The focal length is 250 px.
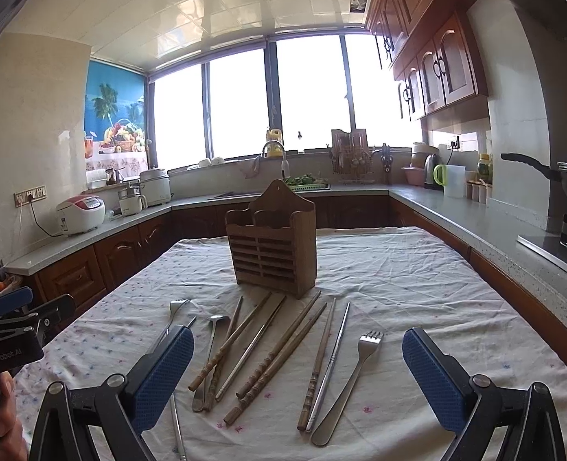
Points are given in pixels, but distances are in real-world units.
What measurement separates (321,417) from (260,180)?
1.95 metres

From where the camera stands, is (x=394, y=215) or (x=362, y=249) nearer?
(x=362, y=249)

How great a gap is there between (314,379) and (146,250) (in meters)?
1.44

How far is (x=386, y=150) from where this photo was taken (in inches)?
63.58

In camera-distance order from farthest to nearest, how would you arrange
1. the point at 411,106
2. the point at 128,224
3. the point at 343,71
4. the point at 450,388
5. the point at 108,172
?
1. the point at 343,71
2. the point at 108,172
3. the point at 411,106
4. the point at 128,224
5. the point at 450,388

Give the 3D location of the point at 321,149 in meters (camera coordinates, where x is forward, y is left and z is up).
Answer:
(1.945, -0.298, 0.658)

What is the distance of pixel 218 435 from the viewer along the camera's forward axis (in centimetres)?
15.9

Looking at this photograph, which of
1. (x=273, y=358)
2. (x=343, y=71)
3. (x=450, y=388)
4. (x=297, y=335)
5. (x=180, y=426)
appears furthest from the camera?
(x=343, y=71)

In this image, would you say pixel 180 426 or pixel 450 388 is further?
pixel 180 426

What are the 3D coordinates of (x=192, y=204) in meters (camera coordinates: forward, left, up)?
(1.597, 0.608, 0.183)

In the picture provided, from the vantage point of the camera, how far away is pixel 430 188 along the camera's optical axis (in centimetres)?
135.4

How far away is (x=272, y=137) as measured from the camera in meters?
1.96

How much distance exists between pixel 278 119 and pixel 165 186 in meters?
1.12

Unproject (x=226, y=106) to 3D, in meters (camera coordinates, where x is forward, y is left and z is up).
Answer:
(2.146, 0.549, 1.193)

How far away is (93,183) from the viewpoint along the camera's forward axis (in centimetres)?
145.5

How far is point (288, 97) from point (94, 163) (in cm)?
174.3

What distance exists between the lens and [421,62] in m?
1.08

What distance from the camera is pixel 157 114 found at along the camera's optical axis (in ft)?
7.37

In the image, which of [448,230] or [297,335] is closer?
[297,335]

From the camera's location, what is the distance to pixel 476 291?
0.32 metres

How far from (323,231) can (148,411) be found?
2.248 ft

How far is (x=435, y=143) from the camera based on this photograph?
1.69 m

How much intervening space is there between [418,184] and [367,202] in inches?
19.36
